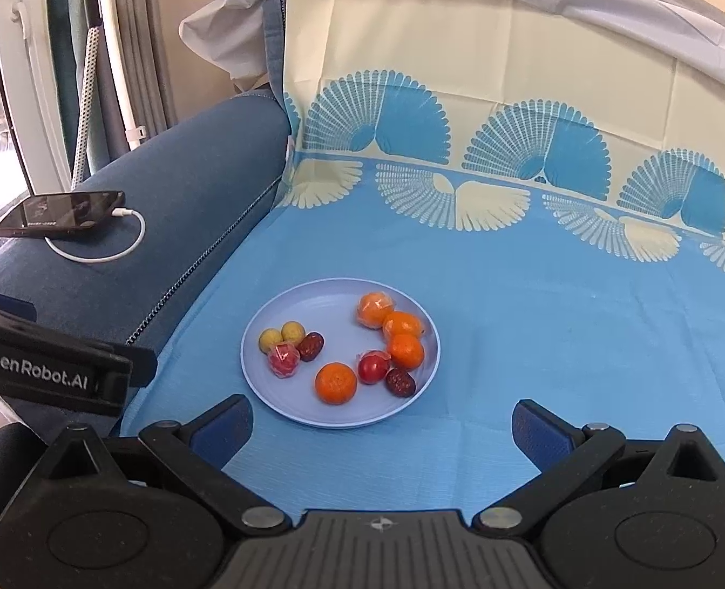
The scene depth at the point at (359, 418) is 14 inches.
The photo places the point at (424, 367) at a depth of 15 inches.
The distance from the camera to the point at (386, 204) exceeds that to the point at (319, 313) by 8 inches.
